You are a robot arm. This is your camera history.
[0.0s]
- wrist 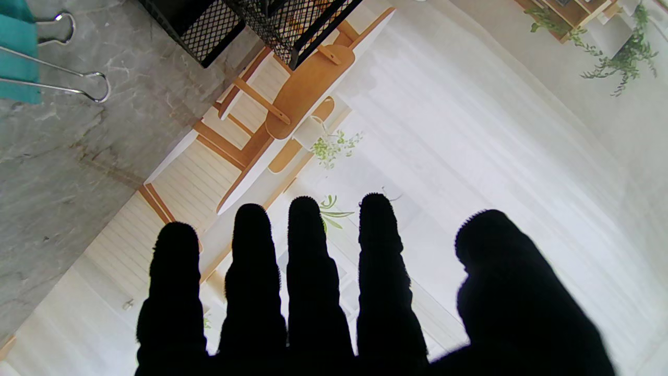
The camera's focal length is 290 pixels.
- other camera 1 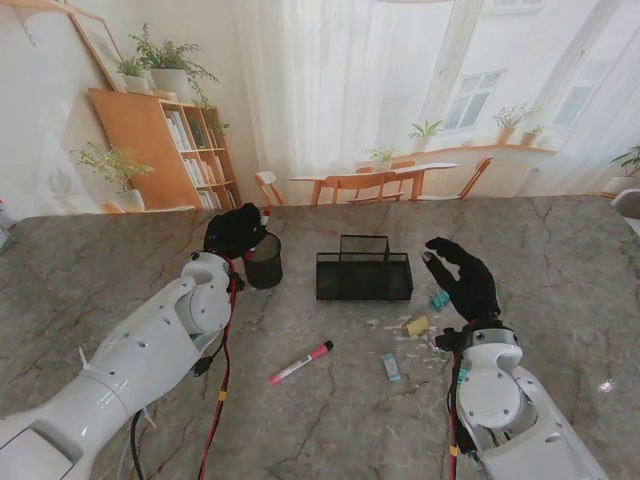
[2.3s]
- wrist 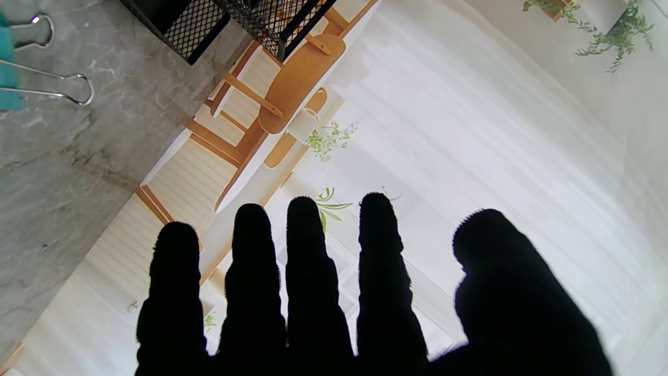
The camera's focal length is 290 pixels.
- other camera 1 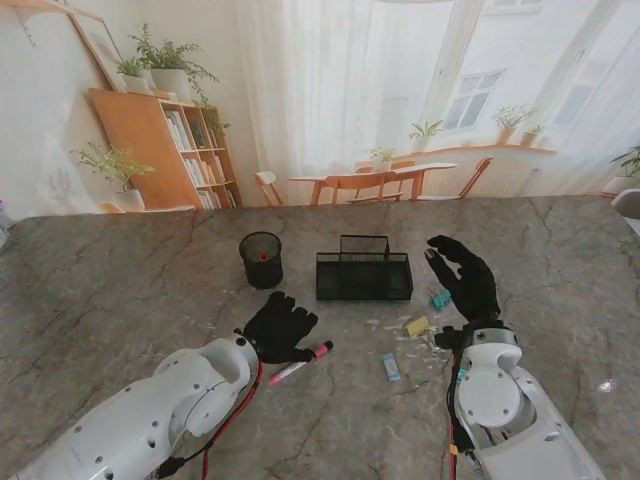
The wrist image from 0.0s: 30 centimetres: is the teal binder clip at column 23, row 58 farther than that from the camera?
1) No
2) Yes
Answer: 1) No
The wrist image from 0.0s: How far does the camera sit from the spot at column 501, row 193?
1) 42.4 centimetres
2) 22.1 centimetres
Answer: 1) 42.4 centimetres
